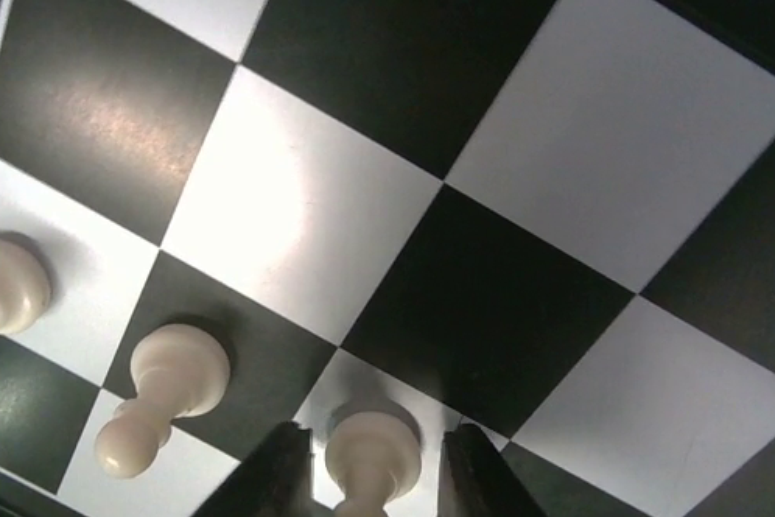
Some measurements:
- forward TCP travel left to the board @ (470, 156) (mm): 7
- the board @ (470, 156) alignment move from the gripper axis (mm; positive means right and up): (11, 47)
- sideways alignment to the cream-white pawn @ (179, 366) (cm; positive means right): -3.1
